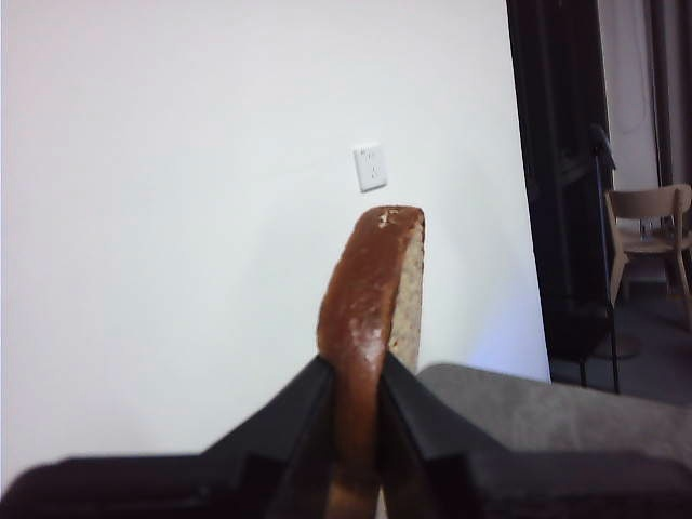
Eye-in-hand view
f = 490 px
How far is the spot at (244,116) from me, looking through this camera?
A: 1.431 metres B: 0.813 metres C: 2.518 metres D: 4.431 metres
B
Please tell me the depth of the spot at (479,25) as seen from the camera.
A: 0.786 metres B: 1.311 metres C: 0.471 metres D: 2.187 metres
B
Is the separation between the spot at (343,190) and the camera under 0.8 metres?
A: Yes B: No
B
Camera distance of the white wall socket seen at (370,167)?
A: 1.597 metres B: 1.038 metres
B
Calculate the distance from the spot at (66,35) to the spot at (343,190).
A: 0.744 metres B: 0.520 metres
B
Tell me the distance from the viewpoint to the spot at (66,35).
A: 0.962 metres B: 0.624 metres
B
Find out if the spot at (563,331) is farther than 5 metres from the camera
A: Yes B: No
B
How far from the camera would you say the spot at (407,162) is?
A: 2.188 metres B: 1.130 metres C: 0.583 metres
B
